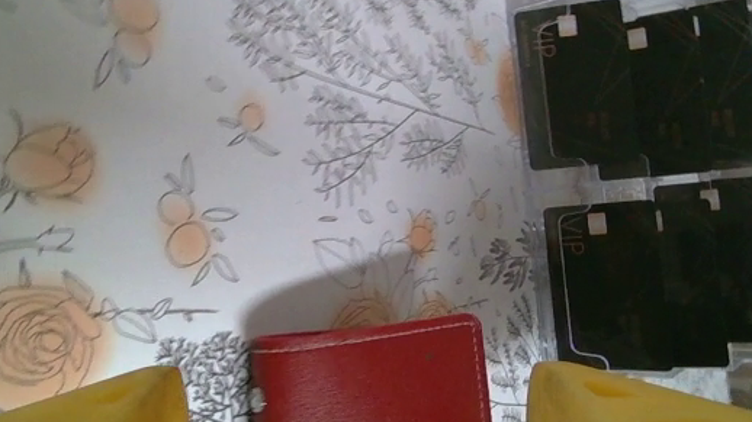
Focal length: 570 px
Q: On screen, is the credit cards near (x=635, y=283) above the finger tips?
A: Yes
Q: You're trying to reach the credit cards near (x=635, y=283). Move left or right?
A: Right
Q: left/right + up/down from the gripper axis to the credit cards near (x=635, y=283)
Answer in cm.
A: 14.2 centimeters to the right, 9.8 centimeters down
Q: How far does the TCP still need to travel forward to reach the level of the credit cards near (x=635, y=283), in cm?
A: Approx. 16.4 centimeters
